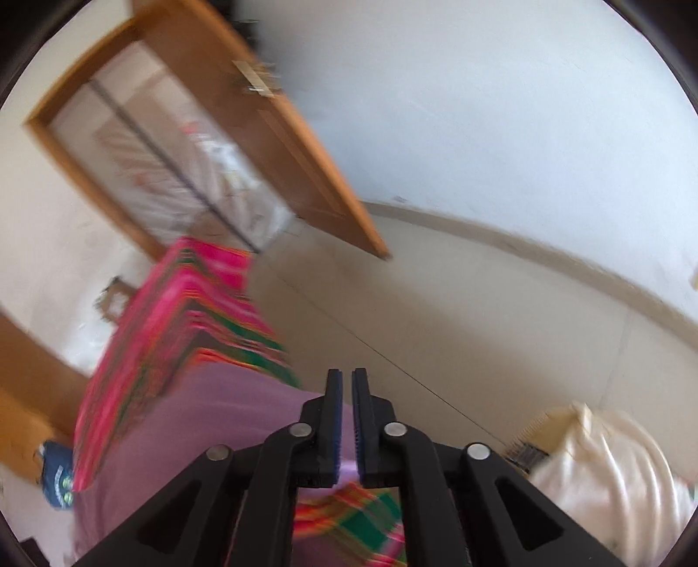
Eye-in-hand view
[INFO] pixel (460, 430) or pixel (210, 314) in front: pixel (210, 314)
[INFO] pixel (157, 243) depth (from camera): 1238 mm
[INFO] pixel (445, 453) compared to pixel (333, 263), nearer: pixel (445, 453)
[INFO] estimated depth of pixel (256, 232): 1797 mm
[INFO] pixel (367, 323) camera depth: 1008 mm
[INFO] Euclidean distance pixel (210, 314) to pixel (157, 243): 1385 mm
